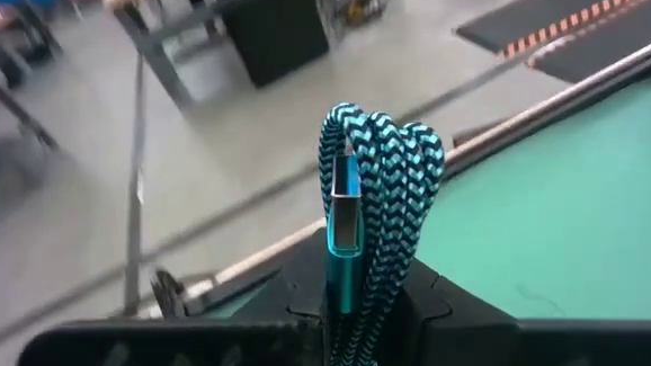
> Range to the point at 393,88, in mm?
Around 2109 millimetres.
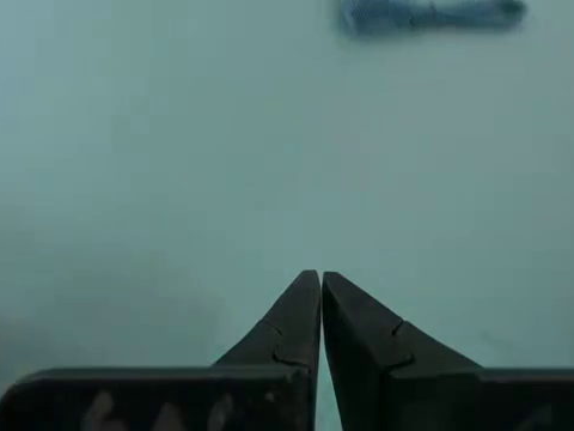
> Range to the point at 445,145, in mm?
Around 284 millimetres.
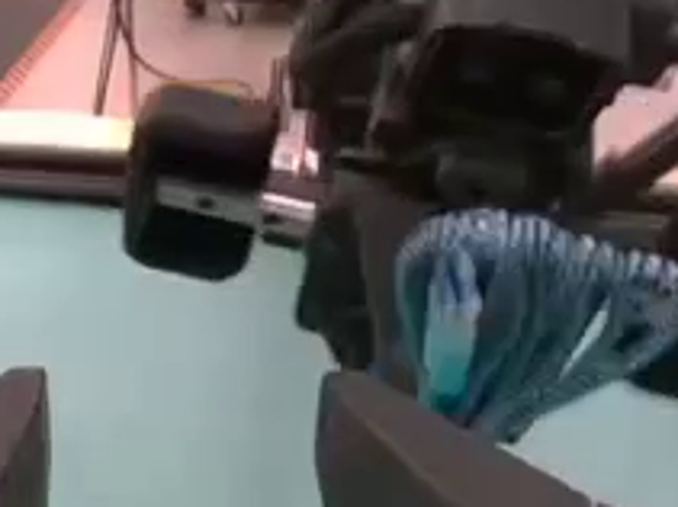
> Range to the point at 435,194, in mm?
Around 293 millimetres.
